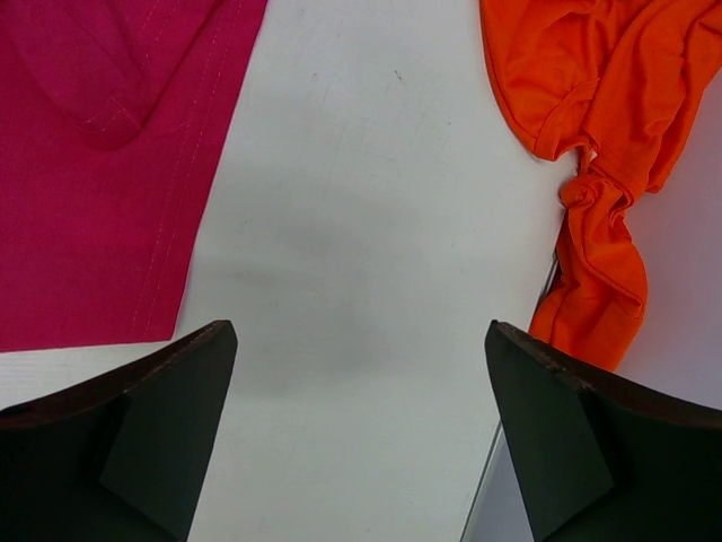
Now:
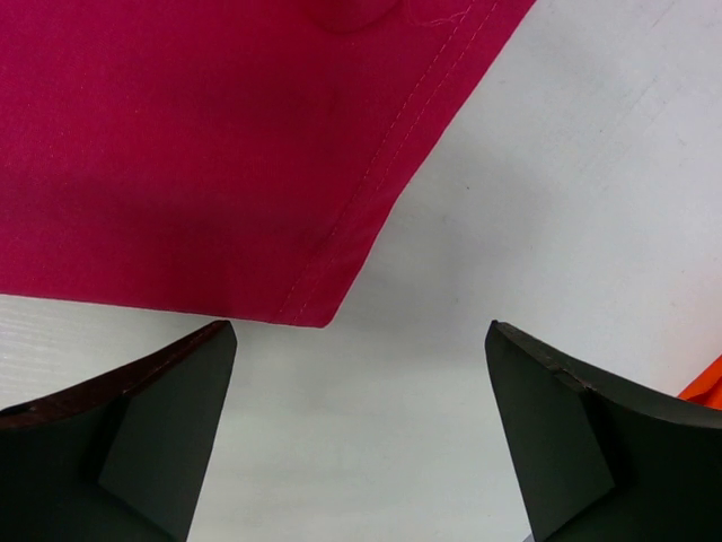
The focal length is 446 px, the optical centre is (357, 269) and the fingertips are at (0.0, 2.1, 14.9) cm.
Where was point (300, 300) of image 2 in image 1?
[143, 320]
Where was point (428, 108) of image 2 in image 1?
[189, 179]
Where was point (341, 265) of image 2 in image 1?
[166, 289]
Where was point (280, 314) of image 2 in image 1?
[132, 334]
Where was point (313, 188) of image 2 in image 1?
[125, 242]
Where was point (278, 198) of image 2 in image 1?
[103, 253]
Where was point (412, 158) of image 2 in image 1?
[191, 210]
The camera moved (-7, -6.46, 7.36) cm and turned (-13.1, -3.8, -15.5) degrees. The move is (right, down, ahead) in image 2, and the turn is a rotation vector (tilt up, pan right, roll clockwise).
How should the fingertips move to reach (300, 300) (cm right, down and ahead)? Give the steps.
Match in image 1: (143, 320)
Lens distortion: small
Corrected for the turn = (143, 320) rotated by (13.1, 3.8, 15.5) degrees = (183, 164)
Disparity in y = 164 - 300 = -136 px
Pixels from centre = 164 - 269 = -105 px
Depth = (focal length × move down - pixels from centre × move ahead) / disparity = (446 × (-6.46) - (-105) × 7.36) / (-136) = (-2881.16 - (-772.8)) / (-136) = -2108.36 / (-136) = 15.5 cm
Right of the camera = (x - centre x) × depth / focal length = (300 - 357) × 15.5 / 446 = -2.0 cm
Down from the camera = (y - centre y) × depth / focal length = (300 - 269) × 15.5 / 446 = 1.1 cm
Offset = (right, down, depth) - fingertips = (-2.0, 1.1, 15.5) - (0.0, 2.1, 14.9) = (-2.0, -1.0, 0.6) cm
Between the fingers? maybe
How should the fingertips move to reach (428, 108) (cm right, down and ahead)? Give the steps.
Match in image 1: (189, 179)
Lens distortion: small
Corrected for the turn = (189, 179) rotated by (13.1, 3.8, 15.5) degrees = (255, 28)
Disparity in x = 255 - 428 = -173 px
Pixels from centre = 255 - 357 = -102 px
Depth = (focal length × move right - pixels from centre × move ahead) / disparity = (446 × (-7) - (-102) × 7.36) / (-173) = (-3122 - (-750.72)) / (-173) = -2371.28 / (-173) = 13.7 cm
Right of the camera = (x - centre x) × depth / focal length = (428 - 357) × 13.7 / 446 = 2.2 cm
Down from the camera = (y - centre y) × depth / focal length = (108 - 269) × 13.7 / 446 = -4.9 cm
Offset = (right, down, depth) - fingertips = (2.2, -4.9, 13.7) - (0.0, 2.1, 14.9) = (2.2, -7.0, -1.2) cm
Between the fingers? no
